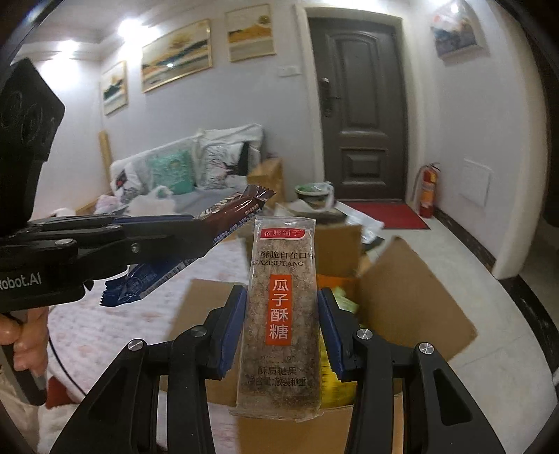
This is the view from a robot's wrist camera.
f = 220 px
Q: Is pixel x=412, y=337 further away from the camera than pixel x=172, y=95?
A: No
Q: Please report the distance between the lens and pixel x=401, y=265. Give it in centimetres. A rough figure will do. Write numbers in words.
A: Nineteen centimetres
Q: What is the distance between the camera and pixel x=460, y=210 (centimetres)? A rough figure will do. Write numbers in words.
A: One hundred twenty-four centimetres
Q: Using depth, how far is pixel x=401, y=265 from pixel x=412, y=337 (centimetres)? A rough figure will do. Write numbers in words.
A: Eight centimetres
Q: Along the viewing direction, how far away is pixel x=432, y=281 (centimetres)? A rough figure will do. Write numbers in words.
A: Fifteen centimetres
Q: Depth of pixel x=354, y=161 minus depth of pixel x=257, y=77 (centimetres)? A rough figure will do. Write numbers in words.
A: Forty-nine centimetres
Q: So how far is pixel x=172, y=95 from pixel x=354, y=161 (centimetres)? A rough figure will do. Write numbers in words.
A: One hundred eighty-seven centimetres
